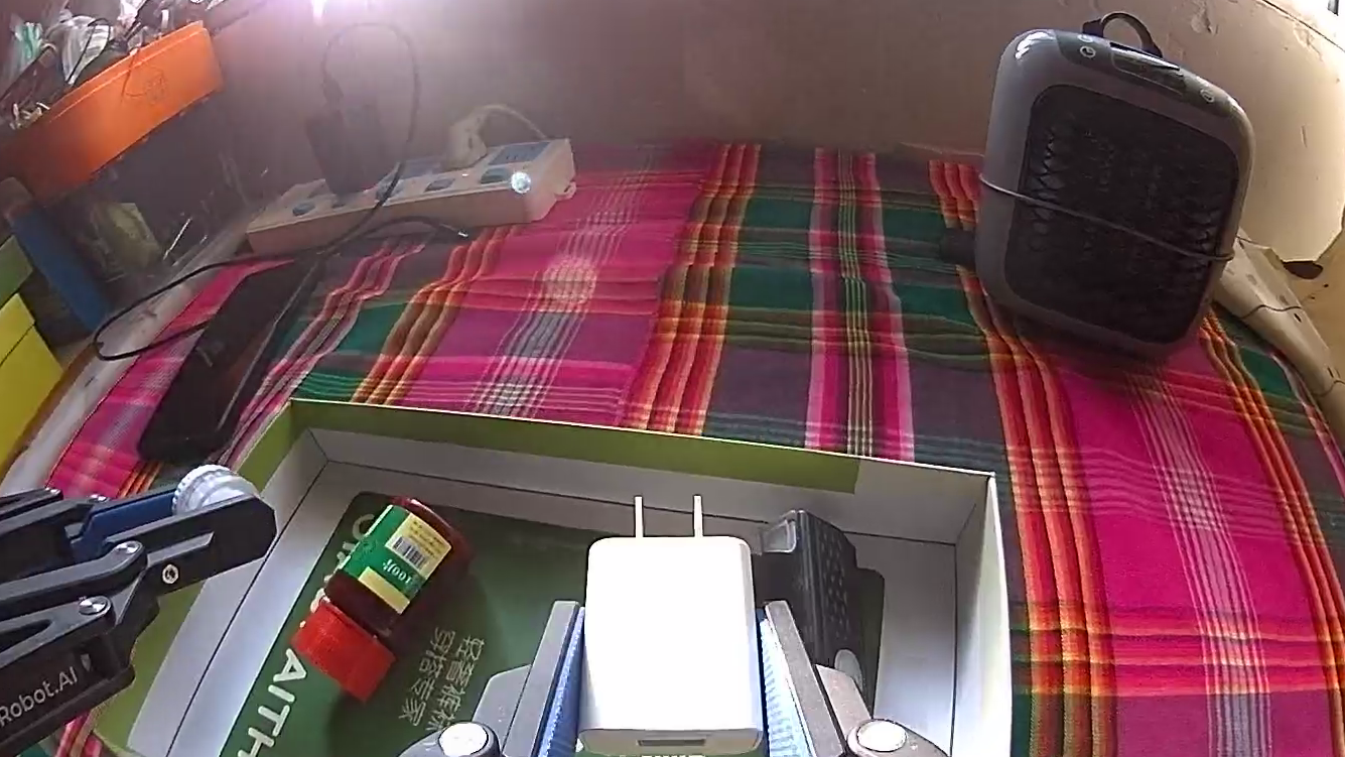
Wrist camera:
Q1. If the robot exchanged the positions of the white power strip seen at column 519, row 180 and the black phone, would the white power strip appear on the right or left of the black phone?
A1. Left.

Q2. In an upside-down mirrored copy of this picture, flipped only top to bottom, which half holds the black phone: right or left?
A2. Left.

